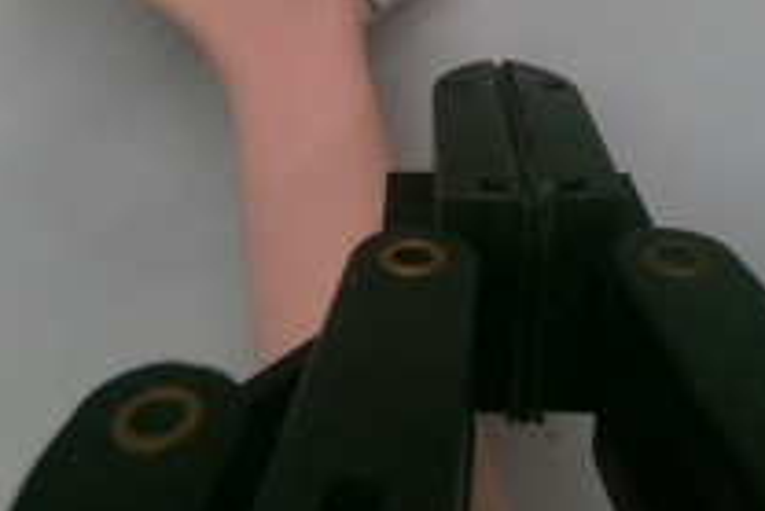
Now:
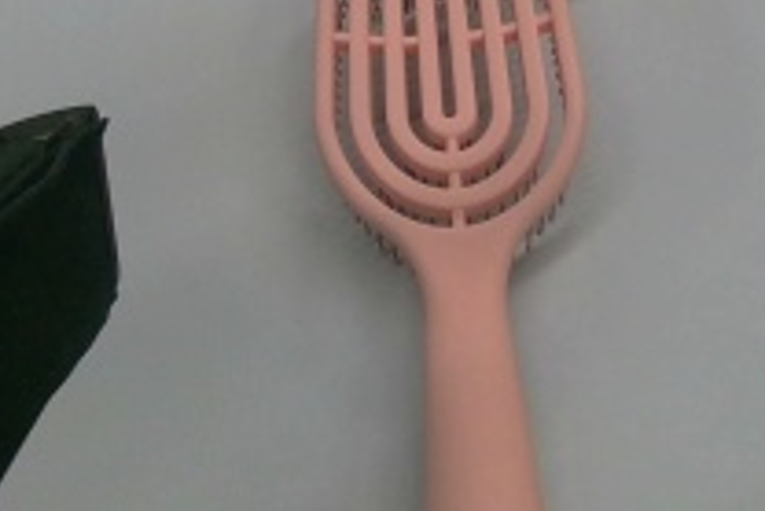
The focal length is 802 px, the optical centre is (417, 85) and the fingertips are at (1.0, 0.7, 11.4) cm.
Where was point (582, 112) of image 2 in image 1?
out of view
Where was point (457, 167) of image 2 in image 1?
out of view
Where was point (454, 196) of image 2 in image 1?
out of view
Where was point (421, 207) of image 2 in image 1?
out of view
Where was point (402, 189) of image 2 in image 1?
out of view
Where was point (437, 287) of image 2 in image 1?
[233, 61]
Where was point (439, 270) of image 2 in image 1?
[232, 32]
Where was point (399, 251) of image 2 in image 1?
[169, 18]
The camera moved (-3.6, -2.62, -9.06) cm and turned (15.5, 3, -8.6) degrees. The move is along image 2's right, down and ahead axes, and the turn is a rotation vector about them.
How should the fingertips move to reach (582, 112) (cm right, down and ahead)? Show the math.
Same point in image 1: out of view, so can't triangulate
Depth by eye ≈ 20.7 cm
Right of the camera = (x - centre x) · depth / focal length = (582 - 417) · 20.7 / 802 = 4.3 cm
Down from the camera = (y - centre y) · depth / focal length = (112 - 85) · 20.7 / 802 = 0.7 cm
Offset = (right, down, depth) - fingertips = (4.3, 0.7, 20.7) - (1.0, 0.7, 11.4) = (3.3, 0.0, 9.3) cm
Between the fingers? no
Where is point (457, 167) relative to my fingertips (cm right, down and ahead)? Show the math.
Same point in image 1: out of view, so can't triangulate
Depth by eye ≈ 20.6 cm
Right of the camera = (x - centre x) · depth / focal length = (457 - 417) · 20.6 / 802 = 1.0 cm
Down from the camera = (y - centre y) · depth / focal length = (167 - 85) · 20.6 / 802 = 2.1 cm
Offset = (right, down, depth) - fingertips = (1.0, 2.1, 20.6) - (1.0, 0.7, 11.4) = (0.0, 1.4, 9.2) cm
Between the fingers? no
